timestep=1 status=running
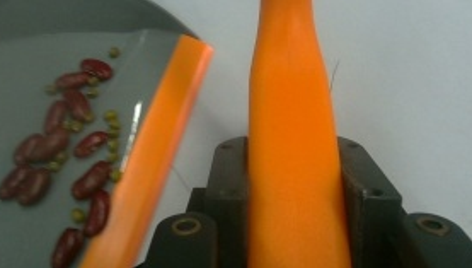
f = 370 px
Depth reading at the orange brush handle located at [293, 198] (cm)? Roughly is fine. From where the picture was taken, the orange brush handle located at [293, 198] is about 8 centimeters away.
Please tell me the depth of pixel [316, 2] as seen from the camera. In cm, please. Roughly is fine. Pixel [316, 2] appears at a camera distance of 21 centimeters.
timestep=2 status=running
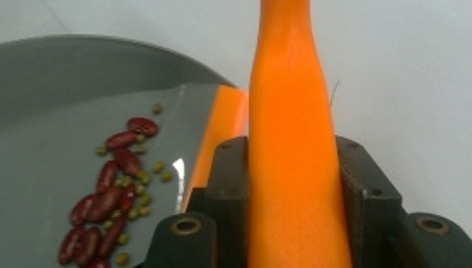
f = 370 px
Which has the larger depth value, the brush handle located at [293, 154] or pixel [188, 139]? Of the brush handle located at [293, 154] and pixel [188, 139], the camera is farther from pixel [188, 139].
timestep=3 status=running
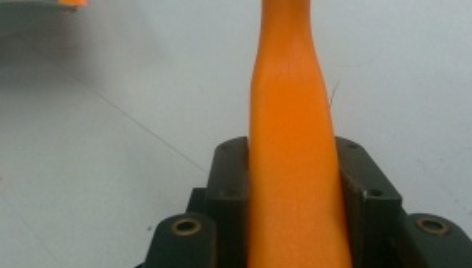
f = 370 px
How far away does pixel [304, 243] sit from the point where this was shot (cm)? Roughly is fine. Pixel [304, 243] has a depth from the camera of 8 centimeters.
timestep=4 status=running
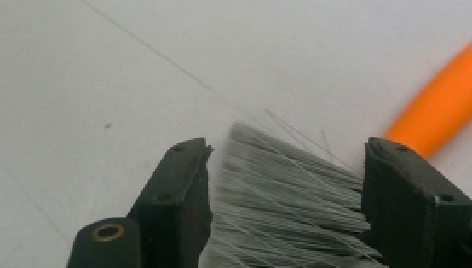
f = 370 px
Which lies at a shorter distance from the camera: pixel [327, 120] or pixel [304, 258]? Comparing pixel [327, 120] and pixel [304, 258], the smaller distance from the camera belongs to pixel [304, 258].
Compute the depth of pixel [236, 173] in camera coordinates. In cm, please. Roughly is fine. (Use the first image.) The camera is separated from pixel [236, 173] by 9 centimeters.
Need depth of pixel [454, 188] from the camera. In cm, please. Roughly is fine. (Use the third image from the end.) The camera is separated from pixel [454, 188] by 16 centimeters.
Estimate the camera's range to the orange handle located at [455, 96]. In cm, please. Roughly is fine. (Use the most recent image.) The scene depth at the orange handle located at [455, 96] is 16 centimeters.
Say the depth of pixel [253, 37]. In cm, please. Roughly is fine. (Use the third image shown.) The scene depth at pixel [253, 37] is 32 centimeters.
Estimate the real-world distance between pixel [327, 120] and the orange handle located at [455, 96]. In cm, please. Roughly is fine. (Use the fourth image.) The actual distance between pixel [327, 120] and the orange handle located at [455, 96] is close to 6 centimeters.
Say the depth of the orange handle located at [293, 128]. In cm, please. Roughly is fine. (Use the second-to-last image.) The camera sees the orange handle located at [293, 128] at a depth of 9 centimeters.
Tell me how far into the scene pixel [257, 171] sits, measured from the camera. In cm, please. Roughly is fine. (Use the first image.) The z-distance from the camera to pixel [257, 171] is 9 centimeters.
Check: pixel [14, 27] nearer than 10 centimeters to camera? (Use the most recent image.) no
